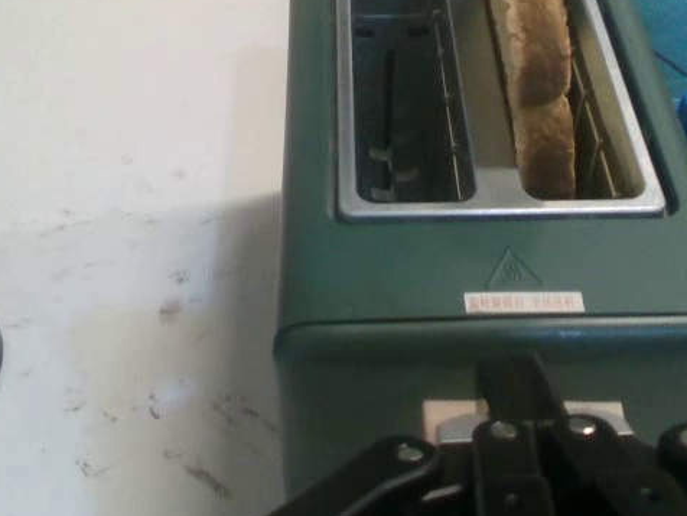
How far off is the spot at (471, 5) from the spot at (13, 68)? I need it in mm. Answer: 344
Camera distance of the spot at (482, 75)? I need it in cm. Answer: 28
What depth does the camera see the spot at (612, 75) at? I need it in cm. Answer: 28
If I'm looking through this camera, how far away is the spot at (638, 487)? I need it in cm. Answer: 11
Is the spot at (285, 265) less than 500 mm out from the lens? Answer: Yes
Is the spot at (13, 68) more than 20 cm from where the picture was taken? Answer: Yes
